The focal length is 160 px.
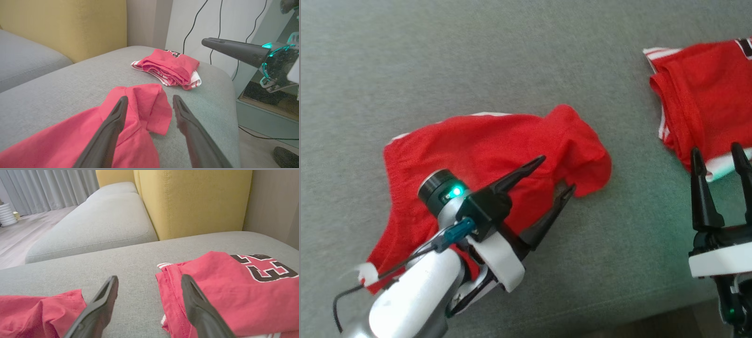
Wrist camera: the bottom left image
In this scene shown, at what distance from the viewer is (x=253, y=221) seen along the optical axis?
55.9cm

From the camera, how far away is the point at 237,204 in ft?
1.803

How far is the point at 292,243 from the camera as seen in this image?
1.493ft

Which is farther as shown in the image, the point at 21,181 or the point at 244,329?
the point at 21,181

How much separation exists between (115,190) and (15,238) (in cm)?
154.8

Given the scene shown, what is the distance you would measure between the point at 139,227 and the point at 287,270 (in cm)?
53.5

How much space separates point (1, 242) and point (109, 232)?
2312 mm

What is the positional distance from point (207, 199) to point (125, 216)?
1.360 feet

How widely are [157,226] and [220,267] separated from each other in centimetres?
49.7

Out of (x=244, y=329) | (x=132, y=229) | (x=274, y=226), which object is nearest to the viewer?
(x=244, y=329)

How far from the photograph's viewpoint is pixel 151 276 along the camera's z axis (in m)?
0.299

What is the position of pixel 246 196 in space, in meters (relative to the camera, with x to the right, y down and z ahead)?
(0.328, -0.194, 0.544)

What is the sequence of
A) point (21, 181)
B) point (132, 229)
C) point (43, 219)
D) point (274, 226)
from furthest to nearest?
point (21, 181)
point (43, 219)
point (132, 229)
point (274, 226)

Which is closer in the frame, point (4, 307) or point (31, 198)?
point (4, 307)

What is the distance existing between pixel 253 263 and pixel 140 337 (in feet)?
0.702

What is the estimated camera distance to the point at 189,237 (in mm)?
463

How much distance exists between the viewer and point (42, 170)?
10.817ft

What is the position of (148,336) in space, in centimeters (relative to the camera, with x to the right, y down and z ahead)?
(-0.1, 10.8, 19.5)

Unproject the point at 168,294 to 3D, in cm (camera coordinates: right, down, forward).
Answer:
(2.4, 5.3, 20.2)

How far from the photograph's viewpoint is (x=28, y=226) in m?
2.563

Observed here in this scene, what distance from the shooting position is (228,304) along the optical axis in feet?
0.598

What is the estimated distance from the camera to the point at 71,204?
11.948 ft
